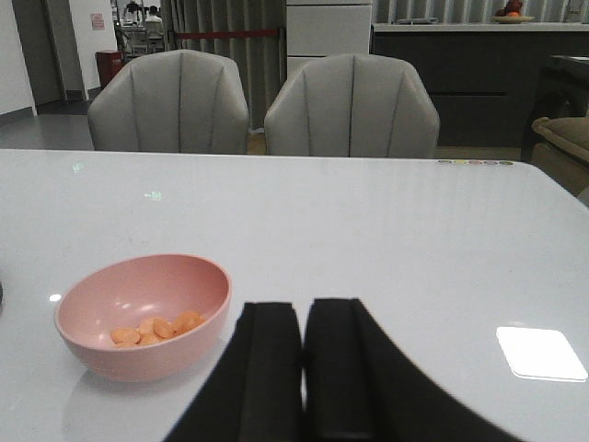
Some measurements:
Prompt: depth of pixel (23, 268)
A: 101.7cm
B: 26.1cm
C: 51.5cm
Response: C

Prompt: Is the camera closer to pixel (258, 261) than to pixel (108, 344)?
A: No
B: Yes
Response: A

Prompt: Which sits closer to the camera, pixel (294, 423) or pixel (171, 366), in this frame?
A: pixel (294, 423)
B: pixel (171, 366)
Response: A

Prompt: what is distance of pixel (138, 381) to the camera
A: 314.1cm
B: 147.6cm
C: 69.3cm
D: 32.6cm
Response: D

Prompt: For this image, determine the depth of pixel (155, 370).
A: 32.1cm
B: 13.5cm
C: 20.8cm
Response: A

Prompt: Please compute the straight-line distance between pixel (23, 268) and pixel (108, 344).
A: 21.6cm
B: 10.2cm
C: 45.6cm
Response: A

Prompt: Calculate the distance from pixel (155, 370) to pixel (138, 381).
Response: 1.7cm

